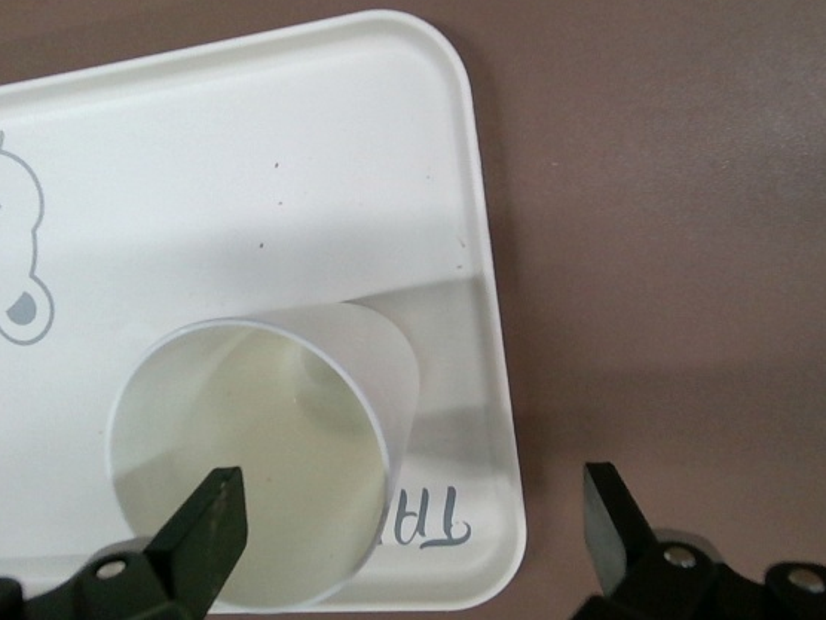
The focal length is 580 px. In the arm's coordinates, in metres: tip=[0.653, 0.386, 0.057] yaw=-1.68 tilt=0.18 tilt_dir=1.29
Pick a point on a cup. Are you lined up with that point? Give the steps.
Cup: at (256, 486)
Going straight down, the gripper lands at: (414, 475)
Offset right in the picture ≈ -0.055 m
Offset up in the picture ≈ -0.012 m
Picture right, in the arm's axes = (cos(yaw), sin(yaw)) = (cos(-1.68), sin(-1.68)) = (-0.109, -0.994)
Picture up, in the arm's axes = (-sin(yaw), cos(yaw)) = (0.994, -0.109)
Move = offset right × picture right + offset up × picture up = -0.055 × (-0.109, -0.994) + (-0.012) × (0.994, -0.109) = (-0.006, 0.056) m
Goal = tip + move = (0.653, 0.386) + (-0.006, 0.056) = (0.647, 0.442) m
Length of the move = √((-0.006)² + 0.056²) = 0.056 m
Lined up (within 0.02 m)? 0.056 ≥ 0.02, so no
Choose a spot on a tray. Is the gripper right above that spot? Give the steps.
Tray: at (272, 158)
Going straight down, the gripper lands at: (414, 475)
Offset right in the picture ≈ -0.067 m
Offset up in the picture ≈ 0.096 m
Picture right, in the arm's axes = (cos(yaw), sin(yaw)) = (cos(-1.68), sin(-1.68)) = (-0.109, -0.994)
Picture up, in the arm's axes = (-sin(yaw), cos(yaw)) = (0.994, -0.109)
Move = offset right × picture right + offset up × picture up = -0.067 × (-0.109, -0.994) + 0.096 × (0.994, -0.109) = (0.103, 0.056) m
Goal = tip + move = (0.653, 0.386) + (0.103, 0.056) = (0.756, 0.442) m
Length of the move = √(0.103² + 0.056²) = 0.117 m
Lined up (within 0.02 m)? 0.117 ≥ 0.02, so no
